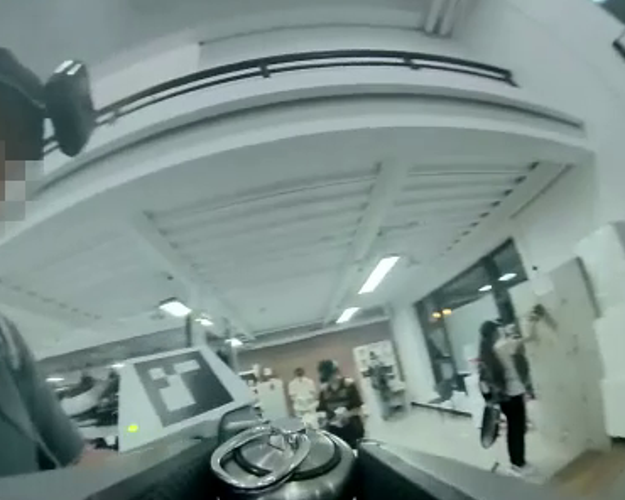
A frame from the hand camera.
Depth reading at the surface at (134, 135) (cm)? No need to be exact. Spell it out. one hundred twenty-seven centimetres
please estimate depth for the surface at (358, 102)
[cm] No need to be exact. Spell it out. one hundred forty-nine centimetres
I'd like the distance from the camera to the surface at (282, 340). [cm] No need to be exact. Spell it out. five hundred forty-nine centimetres
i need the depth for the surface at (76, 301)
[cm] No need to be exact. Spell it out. two hundred forty-six centimetres
